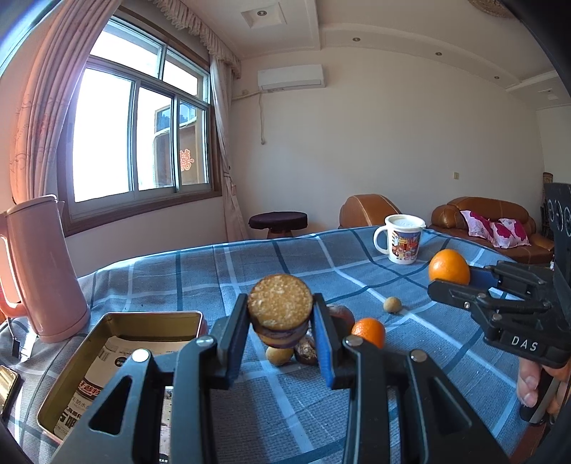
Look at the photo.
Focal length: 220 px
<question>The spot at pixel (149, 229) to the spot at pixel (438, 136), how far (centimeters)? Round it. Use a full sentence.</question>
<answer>As the crow flies, the spot at pixel (149, 229) to the spot at pixel (438, 136) is 318 centimeters.</answer>
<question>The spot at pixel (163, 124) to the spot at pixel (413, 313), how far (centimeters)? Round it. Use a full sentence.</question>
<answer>As the crow flies, the spot at pixel (163, 124) to the spot at pixel (413, 313) is 201 centimeters.</answer>
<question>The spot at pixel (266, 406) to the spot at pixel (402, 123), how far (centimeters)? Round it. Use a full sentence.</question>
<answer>As the crow flies, the spot at pixel (266, 406) to the spot at pixel (402, 123) is 285 centimeters.</answer>
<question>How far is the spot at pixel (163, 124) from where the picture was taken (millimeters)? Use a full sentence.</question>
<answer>Looking through the camera, the spot at pixel (163, 124) is about 1460 millimeters away.</answer>
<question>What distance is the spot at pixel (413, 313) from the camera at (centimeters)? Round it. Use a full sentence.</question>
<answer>Along the camera's viewing axis, the spot at pixel (413, 313) is 26 centimeters out.</answer>
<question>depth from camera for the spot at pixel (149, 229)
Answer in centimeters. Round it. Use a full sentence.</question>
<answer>The spot at pixel (149, 229) is at a depth of 130 centimeters.</answer>
